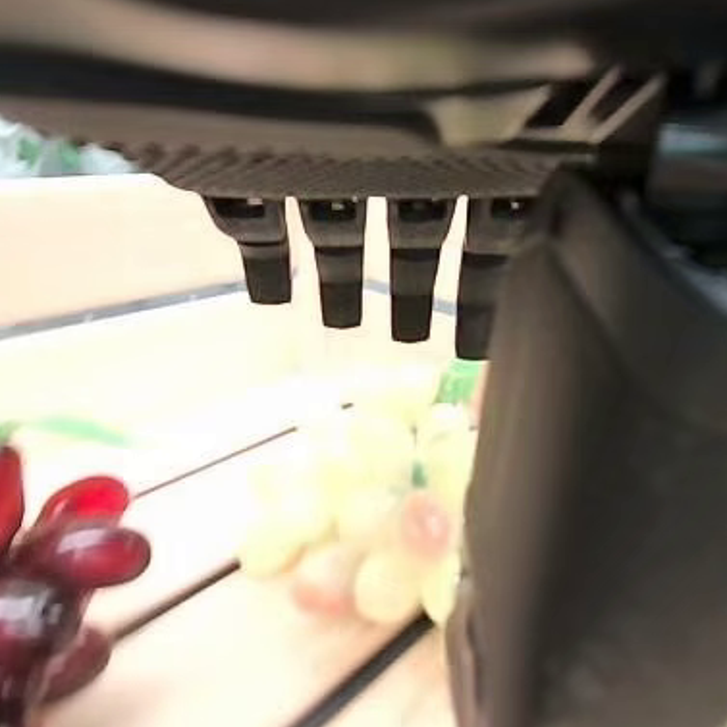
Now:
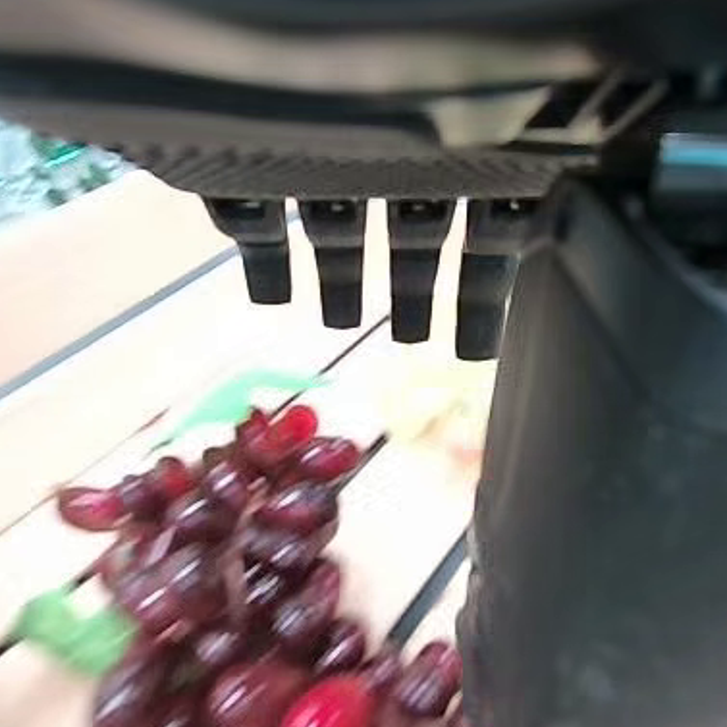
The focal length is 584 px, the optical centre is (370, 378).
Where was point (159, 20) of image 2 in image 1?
on the gripper
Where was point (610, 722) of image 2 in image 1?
on the gripper
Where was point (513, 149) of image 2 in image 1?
on the gripper
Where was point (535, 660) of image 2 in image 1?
on the gripper
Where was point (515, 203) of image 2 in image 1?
on the gripper
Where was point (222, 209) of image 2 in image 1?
on the gripper
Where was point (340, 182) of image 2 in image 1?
on the gripper
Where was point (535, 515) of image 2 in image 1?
on the gripper
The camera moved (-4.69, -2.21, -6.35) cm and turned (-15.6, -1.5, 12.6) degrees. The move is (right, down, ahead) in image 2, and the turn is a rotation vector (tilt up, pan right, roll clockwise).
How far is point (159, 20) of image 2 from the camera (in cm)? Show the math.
Same point in image 1: it moves with the camera, so can't triangulate
Depth by eye ≈ 4.7 cm
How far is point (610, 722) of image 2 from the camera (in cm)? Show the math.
Same point in image 1: it moves with the camera, so can't triangulate
Depth by eye ≈ 6.7 cm
